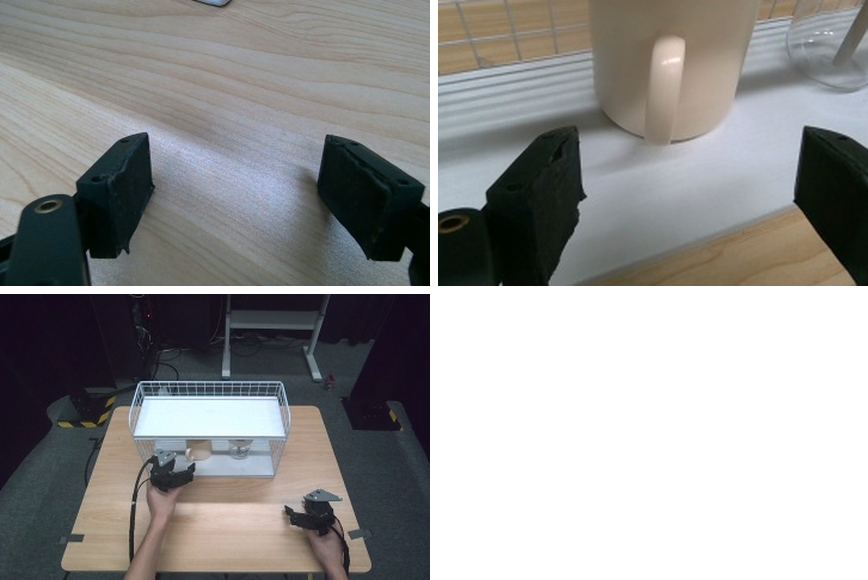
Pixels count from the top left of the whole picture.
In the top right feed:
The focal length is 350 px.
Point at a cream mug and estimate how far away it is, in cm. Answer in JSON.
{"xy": [676, 34], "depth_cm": 14.0}
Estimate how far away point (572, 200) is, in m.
0.089
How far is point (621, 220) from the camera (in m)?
0.166
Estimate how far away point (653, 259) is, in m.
0.162
